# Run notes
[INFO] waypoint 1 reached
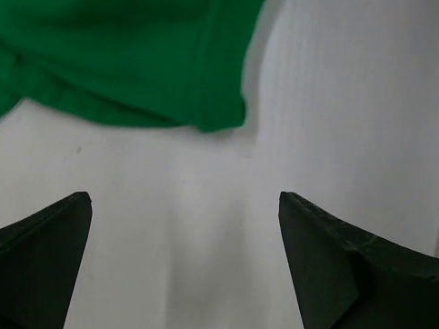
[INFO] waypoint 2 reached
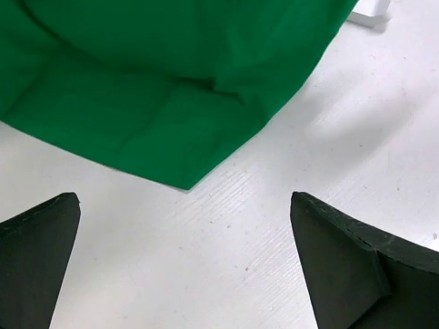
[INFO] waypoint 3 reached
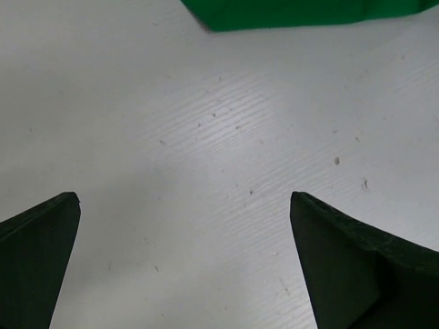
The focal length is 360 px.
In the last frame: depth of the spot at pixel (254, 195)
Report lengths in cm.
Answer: 25.9 cm
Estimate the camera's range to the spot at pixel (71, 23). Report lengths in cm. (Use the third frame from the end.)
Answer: 17.8 cm
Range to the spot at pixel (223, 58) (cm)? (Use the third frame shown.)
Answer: 27.5 cm
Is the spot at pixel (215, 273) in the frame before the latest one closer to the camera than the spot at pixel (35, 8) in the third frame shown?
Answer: no
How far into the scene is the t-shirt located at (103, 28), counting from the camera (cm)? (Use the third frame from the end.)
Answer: 18.5 cm
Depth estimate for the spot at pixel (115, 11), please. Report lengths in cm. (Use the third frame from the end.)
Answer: 17.9 cm
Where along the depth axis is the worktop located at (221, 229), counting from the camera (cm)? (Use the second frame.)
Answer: 39.3 cm
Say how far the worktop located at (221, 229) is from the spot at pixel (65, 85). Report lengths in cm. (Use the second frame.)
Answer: 26.4 cm
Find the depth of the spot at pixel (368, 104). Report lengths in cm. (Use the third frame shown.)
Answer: 28.6 cm
